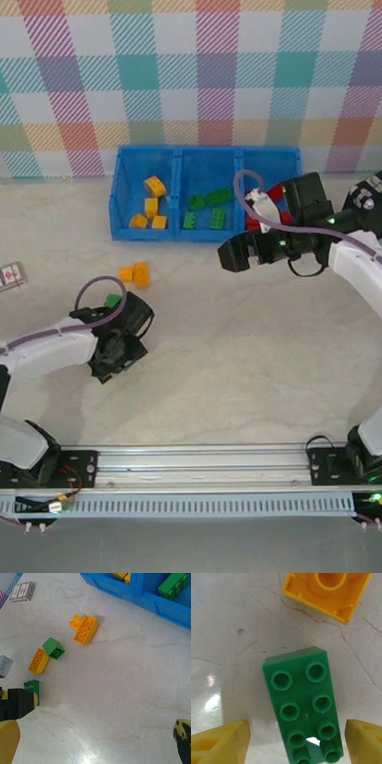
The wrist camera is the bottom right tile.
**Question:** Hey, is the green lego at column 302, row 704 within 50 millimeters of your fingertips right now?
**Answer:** yes

